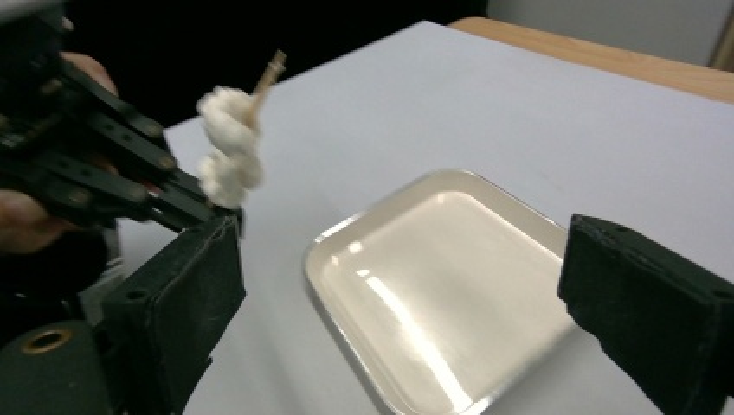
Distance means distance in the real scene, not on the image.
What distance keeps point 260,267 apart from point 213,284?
214 mm

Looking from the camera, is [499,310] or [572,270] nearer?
[572,270]

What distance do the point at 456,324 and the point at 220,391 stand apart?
0.14 m

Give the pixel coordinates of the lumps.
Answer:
(227, 147)

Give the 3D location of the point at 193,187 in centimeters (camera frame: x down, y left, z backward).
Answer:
(-1.0, 8.6, -18.6)

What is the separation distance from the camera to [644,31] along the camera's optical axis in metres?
0.99

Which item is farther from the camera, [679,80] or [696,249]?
[679,80]

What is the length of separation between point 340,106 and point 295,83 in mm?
115

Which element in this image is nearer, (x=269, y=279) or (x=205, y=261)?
(x=205, y=261)

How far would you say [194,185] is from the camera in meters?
0.19

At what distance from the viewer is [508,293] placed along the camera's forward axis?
22.8cm

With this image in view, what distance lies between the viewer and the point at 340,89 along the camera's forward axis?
1.598ft

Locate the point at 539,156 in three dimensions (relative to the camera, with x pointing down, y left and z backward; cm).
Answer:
(-4.3, -14.6, -31.7)

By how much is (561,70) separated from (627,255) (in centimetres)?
41.3

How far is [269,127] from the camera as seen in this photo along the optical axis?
0.45 meters

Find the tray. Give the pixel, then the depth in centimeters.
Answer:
[433, 277], 24.7 centimeters

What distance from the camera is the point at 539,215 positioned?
0.806 ft

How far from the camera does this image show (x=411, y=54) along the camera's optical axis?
526 millimetres

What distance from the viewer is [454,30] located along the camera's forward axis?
1.833 feet
